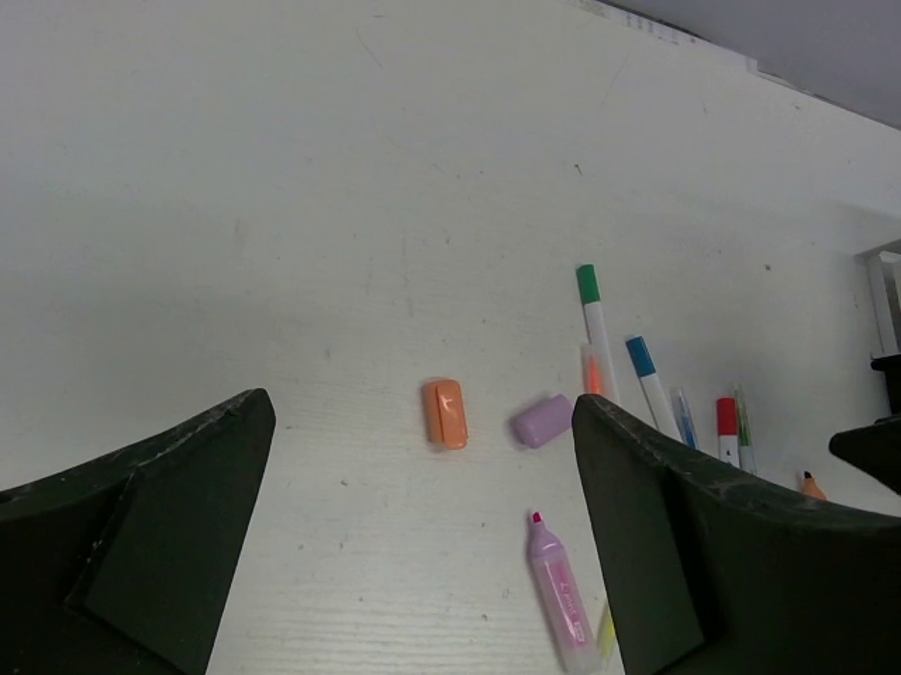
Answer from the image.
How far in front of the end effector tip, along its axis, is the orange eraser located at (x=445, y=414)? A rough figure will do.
0.11 metres
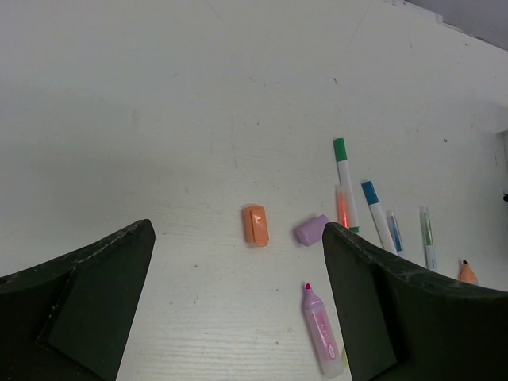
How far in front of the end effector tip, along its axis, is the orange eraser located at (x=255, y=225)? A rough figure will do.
0.11 metres
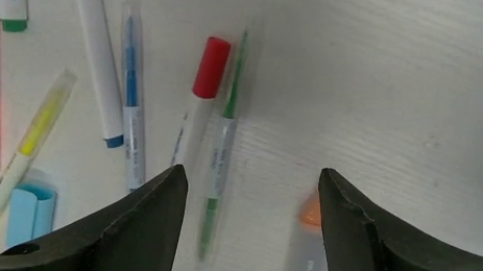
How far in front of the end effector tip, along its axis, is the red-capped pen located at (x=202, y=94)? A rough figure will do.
0.07 metres
